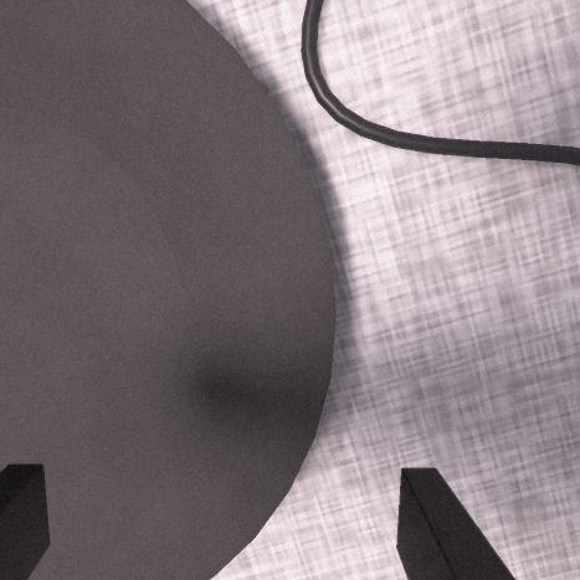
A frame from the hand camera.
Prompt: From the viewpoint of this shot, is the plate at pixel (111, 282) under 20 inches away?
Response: Yes

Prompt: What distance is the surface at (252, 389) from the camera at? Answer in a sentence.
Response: The z-distance from the camera to the surface at (252, 389) is 7.2 inches.

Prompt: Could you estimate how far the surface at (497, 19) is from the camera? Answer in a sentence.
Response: The surface at (497, 19) is at a depth of 7.0 inches.

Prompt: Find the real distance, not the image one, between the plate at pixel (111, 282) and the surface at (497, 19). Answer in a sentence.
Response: The vector from the plate at pixel (111, 282) to the surface at (497, 19) has a length of 6.2 inches.

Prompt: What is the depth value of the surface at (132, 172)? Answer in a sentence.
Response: The picture puts the surface at (132, 172) at a depth of 7.1 inches.

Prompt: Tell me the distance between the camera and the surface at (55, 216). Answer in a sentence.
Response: From the lens, the surface at (55, 216) is about 7.3 inches away.

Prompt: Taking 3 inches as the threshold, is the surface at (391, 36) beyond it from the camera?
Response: Yes

